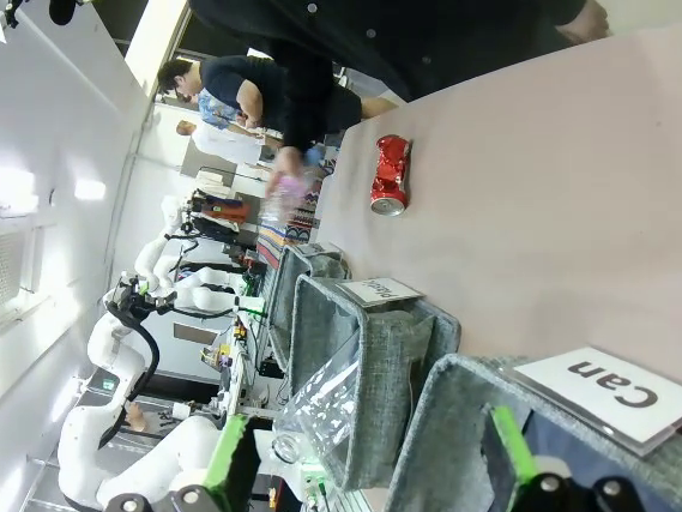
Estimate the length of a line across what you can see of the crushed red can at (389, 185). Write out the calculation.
Physical span: about 12.8 cm
Edge pixels: (388, 215), (391, 135)
Span in pixels = sqrt((391 - 388)^2 + (215 - 135)^2) = 80 px
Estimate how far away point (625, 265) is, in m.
0.274
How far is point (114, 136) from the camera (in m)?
3.975
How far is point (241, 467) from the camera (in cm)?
12.6
